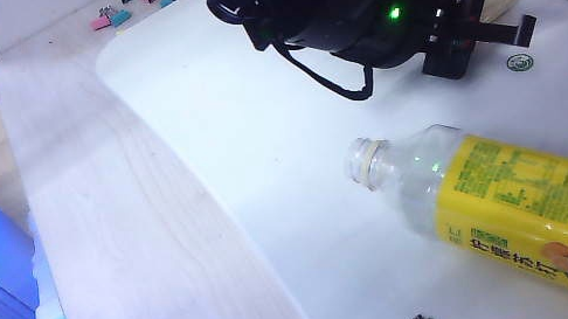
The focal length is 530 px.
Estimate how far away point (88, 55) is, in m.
0.680
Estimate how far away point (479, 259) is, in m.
0.309
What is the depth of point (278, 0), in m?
0.268
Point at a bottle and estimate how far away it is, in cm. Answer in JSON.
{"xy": [546, 214], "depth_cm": 25.5}
